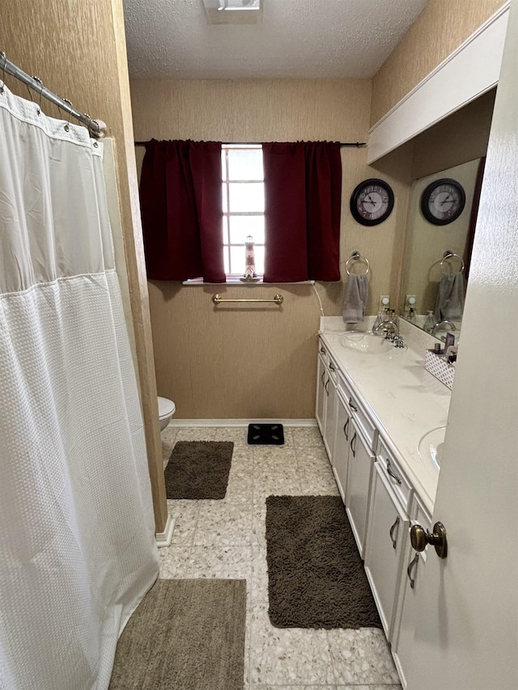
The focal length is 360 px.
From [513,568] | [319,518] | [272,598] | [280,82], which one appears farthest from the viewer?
[280,82]

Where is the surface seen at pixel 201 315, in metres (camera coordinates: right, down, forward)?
(-0.44, -0.23, 2.77)

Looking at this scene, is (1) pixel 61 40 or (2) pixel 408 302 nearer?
(1) pixel 61 40

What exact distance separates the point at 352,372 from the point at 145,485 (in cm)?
117

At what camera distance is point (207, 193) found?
251cm

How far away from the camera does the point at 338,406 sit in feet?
7.00

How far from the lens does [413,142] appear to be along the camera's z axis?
2.41 meters

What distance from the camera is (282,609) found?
1529mm

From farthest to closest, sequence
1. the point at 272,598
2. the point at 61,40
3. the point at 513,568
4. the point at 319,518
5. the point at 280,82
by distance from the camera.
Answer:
the point at 280,82 → the point at 319,518 → the point at 272,598 → the point at 61,40 → the point at 513,568

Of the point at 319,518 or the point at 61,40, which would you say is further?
the point at 319,518

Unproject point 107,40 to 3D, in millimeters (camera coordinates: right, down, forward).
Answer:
(-542, -1090, 1286)

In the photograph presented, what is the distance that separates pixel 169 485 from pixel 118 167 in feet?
6.02

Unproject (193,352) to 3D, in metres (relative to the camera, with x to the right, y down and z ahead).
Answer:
(-0.52, 0.06, 2.85)

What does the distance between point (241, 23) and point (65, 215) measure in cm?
143

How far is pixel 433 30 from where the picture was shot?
5.15 feet

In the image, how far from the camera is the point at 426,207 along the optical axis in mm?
2242

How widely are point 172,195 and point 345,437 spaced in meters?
1.96

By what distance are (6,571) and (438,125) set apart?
2.69m

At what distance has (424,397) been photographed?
1.65m

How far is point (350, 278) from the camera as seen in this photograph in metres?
2.62

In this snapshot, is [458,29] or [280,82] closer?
[458,29]

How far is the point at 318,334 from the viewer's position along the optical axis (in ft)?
9.17

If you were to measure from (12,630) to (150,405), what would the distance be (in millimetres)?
909
